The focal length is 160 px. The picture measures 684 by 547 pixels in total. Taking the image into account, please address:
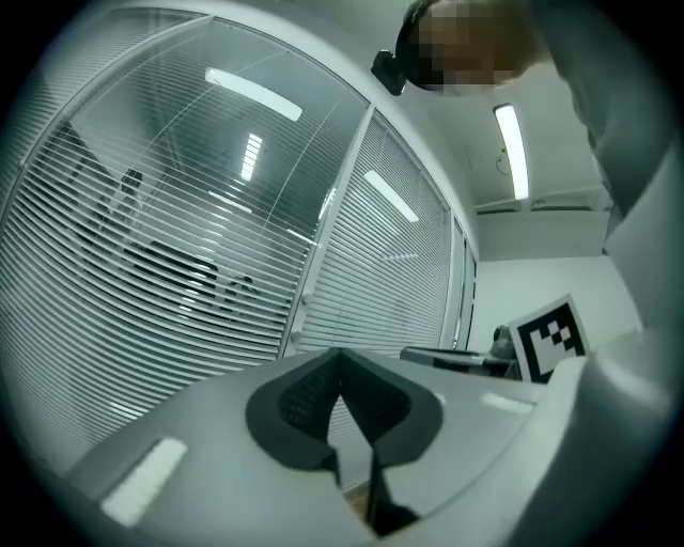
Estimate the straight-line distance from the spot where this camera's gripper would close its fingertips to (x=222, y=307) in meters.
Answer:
0.382

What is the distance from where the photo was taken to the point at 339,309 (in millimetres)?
560

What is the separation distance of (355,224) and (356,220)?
2.0 centimetres

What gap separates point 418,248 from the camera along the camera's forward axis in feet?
2.942

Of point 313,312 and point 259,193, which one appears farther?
point 313,312

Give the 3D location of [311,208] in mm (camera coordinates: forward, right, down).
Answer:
(502, -102, -209)

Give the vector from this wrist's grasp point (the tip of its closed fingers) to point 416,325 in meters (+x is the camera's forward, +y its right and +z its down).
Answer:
(0.747, 0.414, 0.250)

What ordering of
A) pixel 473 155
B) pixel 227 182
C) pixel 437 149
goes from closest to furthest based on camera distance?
pixel 227 182 → pixel 437 149 → pixel 473 155

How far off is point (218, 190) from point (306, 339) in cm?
49.5

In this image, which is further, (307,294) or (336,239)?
(336,239)

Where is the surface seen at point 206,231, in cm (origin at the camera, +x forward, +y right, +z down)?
(32.1, -33.4, -10.2)

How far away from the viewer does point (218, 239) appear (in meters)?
0.342

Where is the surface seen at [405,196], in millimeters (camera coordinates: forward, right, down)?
(853, 365, -447)

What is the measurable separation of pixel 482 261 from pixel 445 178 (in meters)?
1.864

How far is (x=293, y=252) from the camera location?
46.4cm

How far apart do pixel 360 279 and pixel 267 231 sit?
375 millimetres

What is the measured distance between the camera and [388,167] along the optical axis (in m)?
0.775

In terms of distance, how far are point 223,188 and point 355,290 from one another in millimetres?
535

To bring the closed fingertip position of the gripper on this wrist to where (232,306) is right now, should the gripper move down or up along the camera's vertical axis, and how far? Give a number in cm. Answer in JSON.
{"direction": "down", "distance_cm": 3.1}

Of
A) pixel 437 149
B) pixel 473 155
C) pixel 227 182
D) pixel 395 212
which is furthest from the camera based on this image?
pixel 473 155

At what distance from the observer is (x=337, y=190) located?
1.739ft

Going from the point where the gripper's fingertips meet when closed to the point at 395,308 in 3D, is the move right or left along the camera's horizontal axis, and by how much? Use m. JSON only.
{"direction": "right", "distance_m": 0.249}

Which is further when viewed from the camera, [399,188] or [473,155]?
[473,155]

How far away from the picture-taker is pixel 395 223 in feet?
2.550

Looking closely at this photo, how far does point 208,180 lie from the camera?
31.6 centimetres

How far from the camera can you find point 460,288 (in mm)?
1390

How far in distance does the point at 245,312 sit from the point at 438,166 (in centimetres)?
187.8
